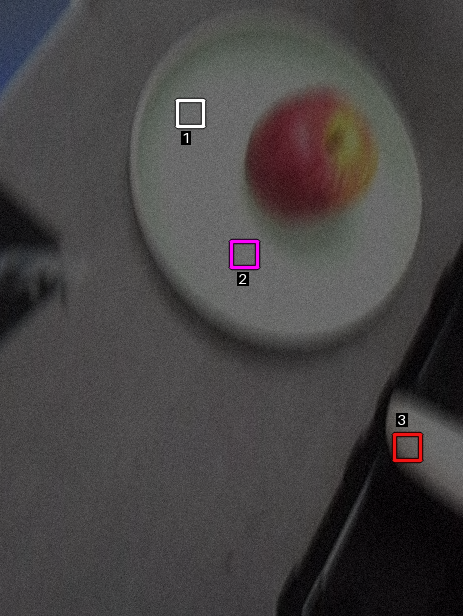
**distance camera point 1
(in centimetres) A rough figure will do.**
54 centimetres

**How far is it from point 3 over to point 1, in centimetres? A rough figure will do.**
23 centimetres

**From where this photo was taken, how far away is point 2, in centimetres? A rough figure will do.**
54 centimetres

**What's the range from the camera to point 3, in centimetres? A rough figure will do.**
47 centimetres

